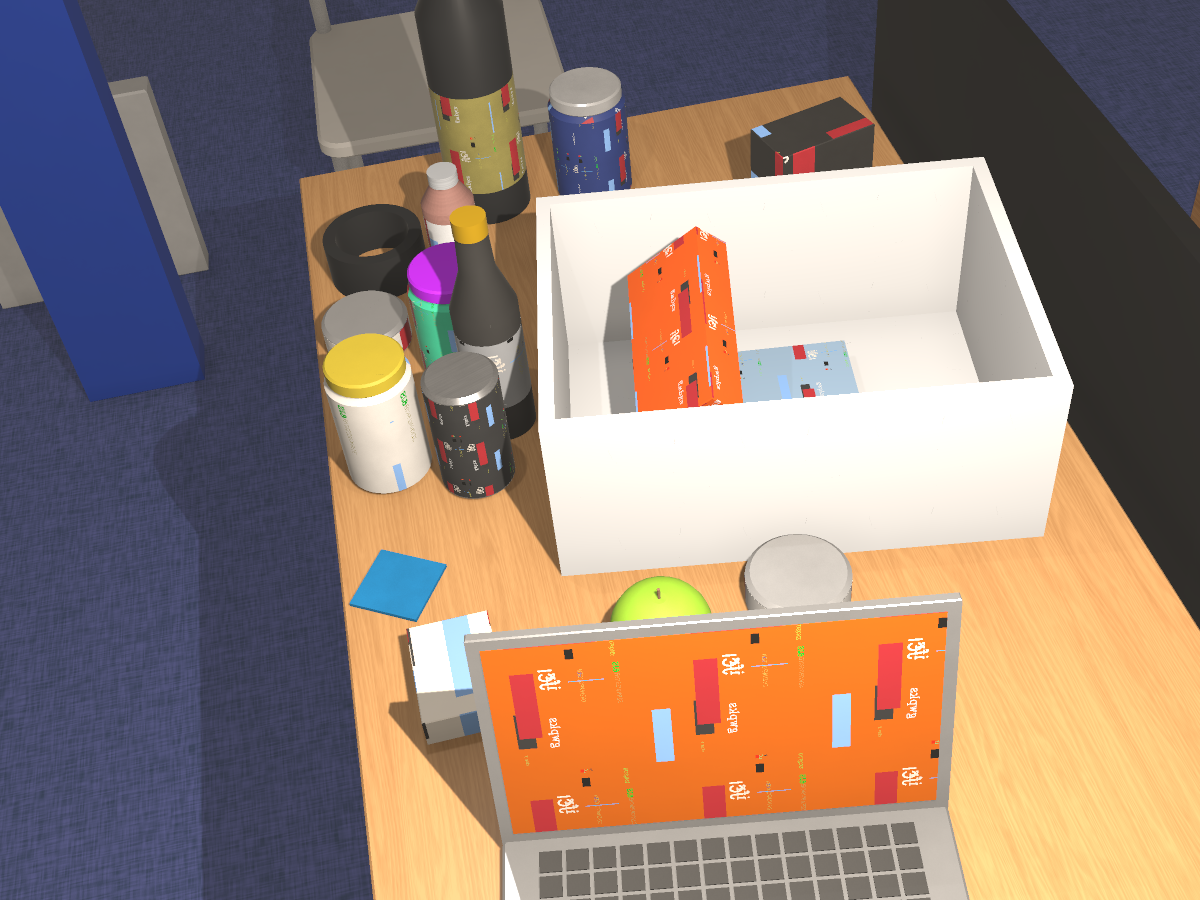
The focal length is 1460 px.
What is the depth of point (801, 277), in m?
1.368
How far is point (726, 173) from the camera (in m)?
1.600
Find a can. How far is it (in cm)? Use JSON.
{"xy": [367, 318], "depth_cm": 142.1}
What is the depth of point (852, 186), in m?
1.297
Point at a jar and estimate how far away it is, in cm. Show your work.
Pixel: (589, 132)
Endpoints: (551, 133), (627, 126)
Span in pixels = sqrt((627 - 551)^2 + (133 - 126)^2) = 76 px
Actual span ≈ 8.0 cm
Depth = focal length * actual span / span in pixels = 1460 * 8.0 / 76 = 153.7 cm
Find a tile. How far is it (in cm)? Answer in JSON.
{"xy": [398, 585], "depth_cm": 122.0}
